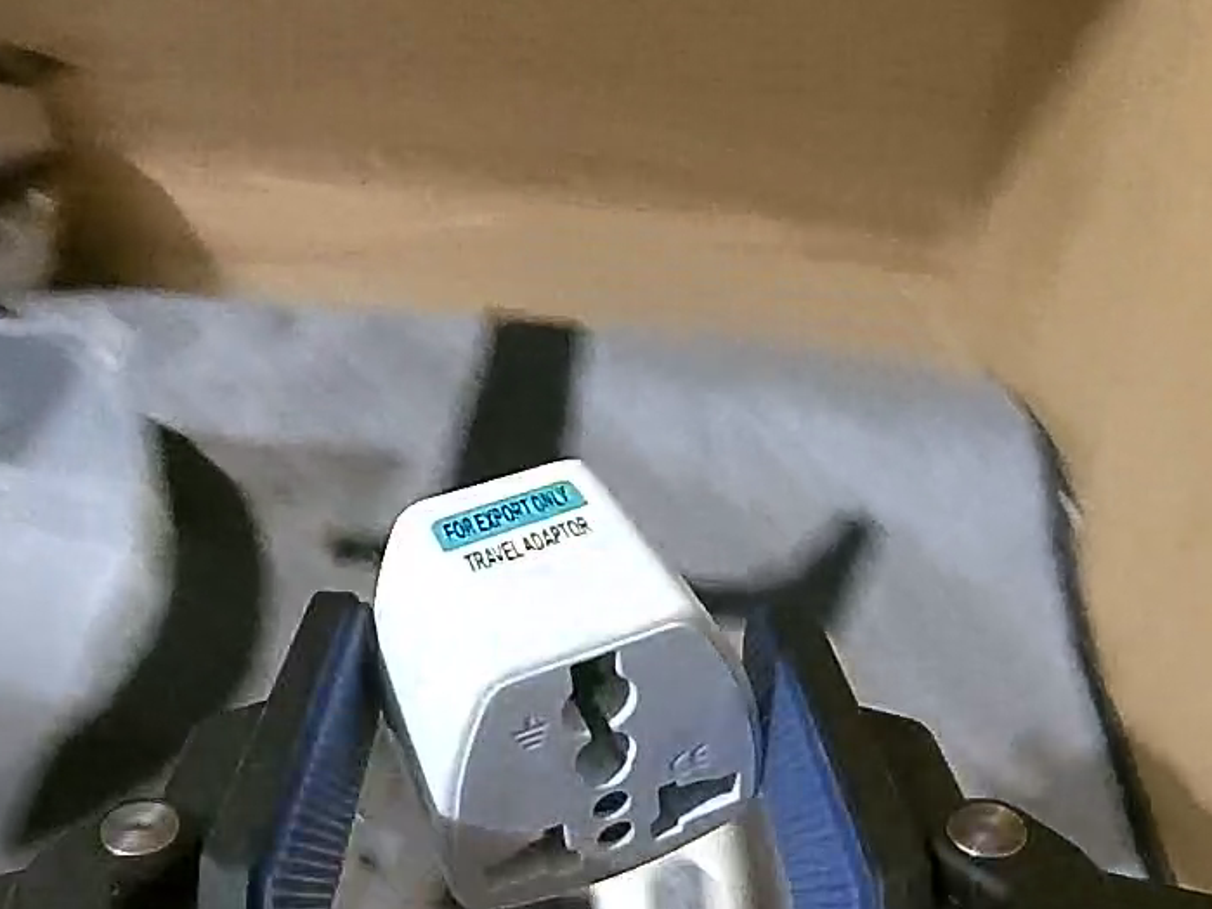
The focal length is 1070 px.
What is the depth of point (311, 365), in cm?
41.7
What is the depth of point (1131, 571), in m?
0.283
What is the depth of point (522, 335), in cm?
43.5
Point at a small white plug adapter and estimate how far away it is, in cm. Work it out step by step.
Location: (566, 699)
Endpoints: (397, 729), (711, 625)
Size in pixels = √((711 − 397)² + (729 − 625)²) = 331 px
Physical size ≈ 3.3 cm
Depth = focal length × physical size / size in pixels = 1070 × 3.3 / 331 = 10.7 cm
